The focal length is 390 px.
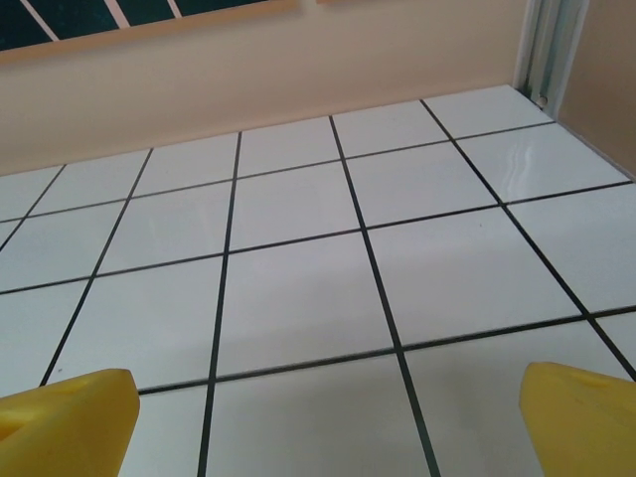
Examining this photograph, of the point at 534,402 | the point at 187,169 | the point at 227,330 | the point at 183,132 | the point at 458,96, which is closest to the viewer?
the point at 534,402

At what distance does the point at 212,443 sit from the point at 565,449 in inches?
6.11

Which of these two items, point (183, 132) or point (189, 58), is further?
point (183, 132)

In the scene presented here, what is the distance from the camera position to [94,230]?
332mm

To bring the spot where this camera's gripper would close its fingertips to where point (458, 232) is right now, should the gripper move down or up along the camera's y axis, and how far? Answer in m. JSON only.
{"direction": "up", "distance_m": 0.042}

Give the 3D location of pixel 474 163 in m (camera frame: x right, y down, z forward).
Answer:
(0.131, -0.066, 0.326)

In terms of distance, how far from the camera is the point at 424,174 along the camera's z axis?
0.32m

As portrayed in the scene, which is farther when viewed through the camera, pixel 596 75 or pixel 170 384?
pixel 596 75

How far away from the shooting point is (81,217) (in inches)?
13.78

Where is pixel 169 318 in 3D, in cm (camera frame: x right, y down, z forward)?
(-9.3, 4.8, 24.6)

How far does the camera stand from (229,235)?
300mm

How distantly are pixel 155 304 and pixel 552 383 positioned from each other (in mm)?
234

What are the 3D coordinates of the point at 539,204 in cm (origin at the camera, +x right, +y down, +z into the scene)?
(15.7, -2.7, 27.7)

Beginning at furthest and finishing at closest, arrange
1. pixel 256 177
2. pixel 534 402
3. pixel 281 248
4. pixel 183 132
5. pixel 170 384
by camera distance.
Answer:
pixel 183 132 → pixel 256 177 → pixel 281 248 → pixel 170 384 → pixel 534 402

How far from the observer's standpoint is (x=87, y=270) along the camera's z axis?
0.959 feet

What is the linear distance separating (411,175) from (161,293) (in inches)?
8.41

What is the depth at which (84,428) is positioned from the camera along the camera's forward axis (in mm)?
76

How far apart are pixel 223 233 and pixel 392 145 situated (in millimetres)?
176

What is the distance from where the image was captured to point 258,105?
43.9 centimetres

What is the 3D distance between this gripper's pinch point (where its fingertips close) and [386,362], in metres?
0.12

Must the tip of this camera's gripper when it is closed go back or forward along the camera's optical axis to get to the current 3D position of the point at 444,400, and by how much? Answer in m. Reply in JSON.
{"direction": "forward", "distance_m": 0.091}

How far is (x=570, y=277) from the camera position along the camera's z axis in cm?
22.6

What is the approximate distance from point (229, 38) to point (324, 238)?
258 millimetres

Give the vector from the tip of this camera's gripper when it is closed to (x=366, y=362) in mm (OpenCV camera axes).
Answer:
(23, 28, 112)

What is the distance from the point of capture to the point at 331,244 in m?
0.28
